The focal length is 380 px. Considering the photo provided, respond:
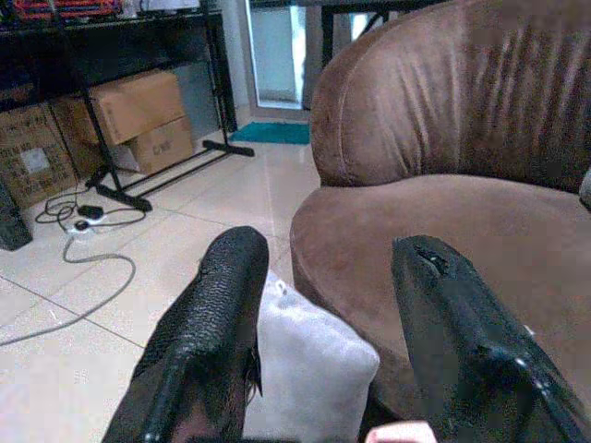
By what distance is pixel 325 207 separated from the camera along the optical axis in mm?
715

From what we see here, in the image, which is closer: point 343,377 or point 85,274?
point 343,377

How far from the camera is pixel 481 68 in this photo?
75.3cm

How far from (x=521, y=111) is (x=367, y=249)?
0.452 metres

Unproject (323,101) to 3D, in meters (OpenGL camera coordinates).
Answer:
(0.045, 0.238, -0.743)

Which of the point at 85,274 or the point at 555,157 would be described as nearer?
the point at 555,157

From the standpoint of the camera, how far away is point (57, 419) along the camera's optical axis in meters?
0.793

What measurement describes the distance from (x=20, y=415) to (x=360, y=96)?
3.226 ft

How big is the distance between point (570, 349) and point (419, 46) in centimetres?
60.9

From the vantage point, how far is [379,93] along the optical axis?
2.423ft

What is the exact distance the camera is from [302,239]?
663mm

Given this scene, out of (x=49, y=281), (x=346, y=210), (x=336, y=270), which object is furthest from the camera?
(x=49, y=281)

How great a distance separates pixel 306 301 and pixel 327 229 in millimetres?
150

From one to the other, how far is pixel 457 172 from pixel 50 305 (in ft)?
3.857

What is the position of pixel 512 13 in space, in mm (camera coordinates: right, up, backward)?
(416, 412, -736)

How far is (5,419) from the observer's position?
80.1 centimetres

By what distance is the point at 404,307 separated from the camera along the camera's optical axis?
9.5 centimetres

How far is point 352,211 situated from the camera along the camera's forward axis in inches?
26.44

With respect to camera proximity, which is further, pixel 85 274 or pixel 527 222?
pixel 85 274

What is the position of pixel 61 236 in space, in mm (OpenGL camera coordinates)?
(-912, -56, -1413)

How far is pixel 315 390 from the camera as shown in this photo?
1.491ft

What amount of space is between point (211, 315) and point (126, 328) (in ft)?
3.525

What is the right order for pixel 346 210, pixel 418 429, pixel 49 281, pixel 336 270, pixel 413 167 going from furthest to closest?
1. pixel 49 281
2. pixel 413 167
3. pixel 346 210
4. pixel 336 270
5. pixel 418 429
